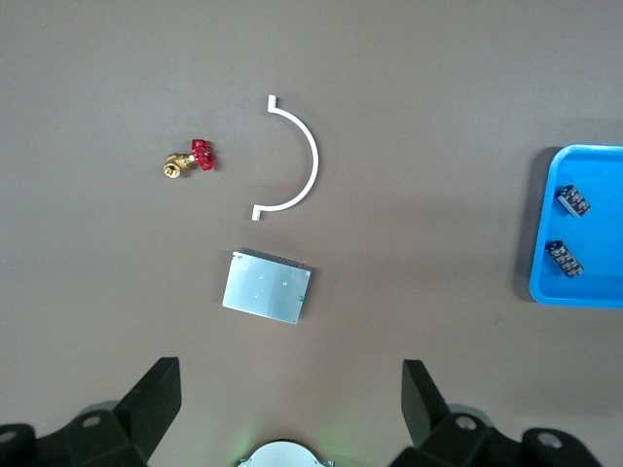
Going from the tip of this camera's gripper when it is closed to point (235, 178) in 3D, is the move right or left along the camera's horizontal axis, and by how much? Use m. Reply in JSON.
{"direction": "left", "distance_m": 0.122}

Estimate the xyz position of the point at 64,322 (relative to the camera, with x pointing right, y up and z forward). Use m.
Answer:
(-0.459, -0.156, 0.688)

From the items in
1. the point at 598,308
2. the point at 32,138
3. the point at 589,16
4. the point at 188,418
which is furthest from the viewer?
the point at 188,418

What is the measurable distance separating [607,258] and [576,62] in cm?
32.6

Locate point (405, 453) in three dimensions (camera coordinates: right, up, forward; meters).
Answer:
(0.020, -0.049, 0.084)

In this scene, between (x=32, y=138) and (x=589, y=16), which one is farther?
(x=32, y=138)

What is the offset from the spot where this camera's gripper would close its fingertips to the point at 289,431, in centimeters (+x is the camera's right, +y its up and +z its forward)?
(-3.8, -31.3, 56.2)

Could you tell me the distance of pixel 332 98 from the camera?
596 mm

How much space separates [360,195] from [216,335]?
36.1 cm

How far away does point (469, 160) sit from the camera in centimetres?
61.2

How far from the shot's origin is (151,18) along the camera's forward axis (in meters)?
0.577

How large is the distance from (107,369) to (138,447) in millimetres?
700

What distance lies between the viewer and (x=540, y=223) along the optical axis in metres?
0.601

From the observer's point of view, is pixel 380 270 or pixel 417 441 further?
pixel 380 270

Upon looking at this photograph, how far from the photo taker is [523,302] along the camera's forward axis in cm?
66.1

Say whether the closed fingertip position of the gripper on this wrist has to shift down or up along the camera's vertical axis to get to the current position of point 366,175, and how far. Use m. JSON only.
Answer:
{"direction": "up", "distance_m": 0.164}

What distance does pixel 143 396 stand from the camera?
119 millimetres

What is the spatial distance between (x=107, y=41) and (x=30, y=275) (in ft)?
1.402

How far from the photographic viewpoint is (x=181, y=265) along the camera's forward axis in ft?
2.166

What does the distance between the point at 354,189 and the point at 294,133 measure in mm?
133

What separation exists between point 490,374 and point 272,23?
0.708 m

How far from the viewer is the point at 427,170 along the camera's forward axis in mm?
617

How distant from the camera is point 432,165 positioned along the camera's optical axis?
2.018 feet

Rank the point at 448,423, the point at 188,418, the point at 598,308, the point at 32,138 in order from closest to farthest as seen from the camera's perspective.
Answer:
the point at 448,423, the point at 32,138, the point at 598,308, the point at 188,418

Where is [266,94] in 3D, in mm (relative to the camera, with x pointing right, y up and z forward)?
(-77, 227, 597)

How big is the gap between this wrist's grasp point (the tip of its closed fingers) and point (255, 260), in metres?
0.460

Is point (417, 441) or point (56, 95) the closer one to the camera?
point (417, 441)
